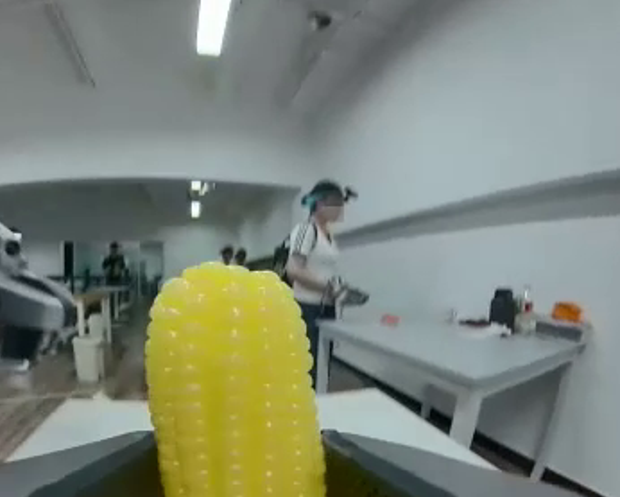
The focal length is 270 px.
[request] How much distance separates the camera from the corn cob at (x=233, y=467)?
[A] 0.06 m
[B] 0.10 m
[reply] A
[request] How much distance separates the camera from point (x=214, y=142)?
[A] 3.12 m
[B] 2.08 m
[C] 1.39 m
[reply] A
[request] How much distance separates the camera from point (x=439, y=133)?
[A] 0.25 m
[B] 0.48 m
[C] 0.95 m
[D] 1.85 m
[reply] D
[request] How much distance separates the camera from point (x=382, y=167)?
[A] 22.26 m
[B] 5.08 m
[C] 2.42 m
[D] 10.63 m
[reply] C
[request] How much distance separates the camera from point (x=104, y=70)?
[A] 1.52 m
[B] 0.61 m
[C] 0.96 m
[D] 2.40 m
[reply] D
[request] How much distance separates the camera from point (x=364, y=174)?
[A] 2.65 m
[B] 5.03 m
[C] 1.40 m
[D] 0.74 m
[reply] A
